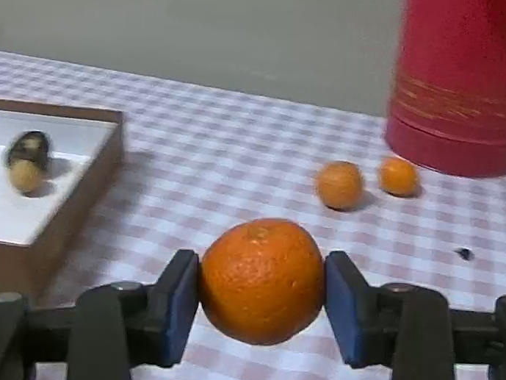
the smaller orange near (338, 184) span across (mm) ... 36
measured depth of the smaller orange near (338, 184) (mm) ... 408
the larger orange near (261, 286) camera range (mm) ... 126
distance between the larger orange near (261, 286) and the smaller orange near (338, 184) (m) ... 0.288
